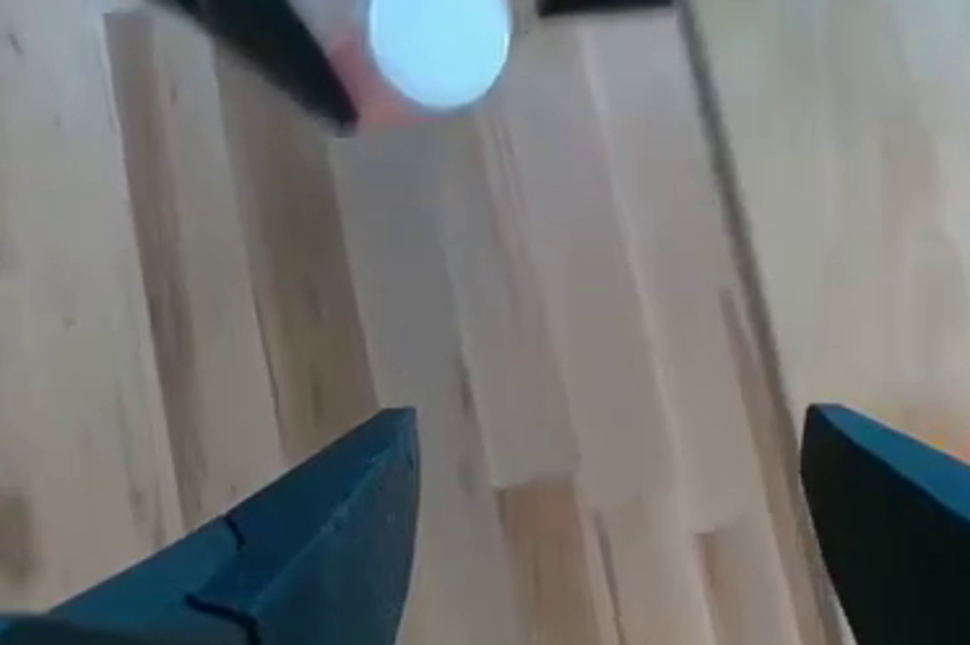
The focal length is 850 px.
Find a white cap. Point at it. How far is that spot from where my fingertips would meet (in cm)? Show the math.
Where the fingertips would meet: at (625, 440), depth ≈ 10.9 cm
White cap: at (438, 6), depth ≈ 14.3 cm
Ahead = object depth − fingertip depth = 14.3 − 10.9 = 3.4 cm
Right of the fingertips ≈ -2.8 cm
Down from the fingertips ≈ -6.8 cm
Distance = √(ahead² + right² + down²) = √(3.4² + (-2.8)² + (-6.8)²) = 8.1 cm
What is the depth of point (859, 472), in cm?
9.1
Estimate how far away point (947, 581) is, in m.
0.076
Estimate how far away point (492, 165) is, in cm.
41.4
